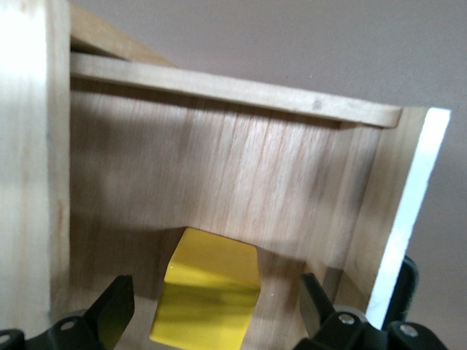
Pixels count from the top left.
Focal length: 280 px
Where in the image can you see the block?
=> (207,299)
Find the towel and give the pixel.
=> Not found
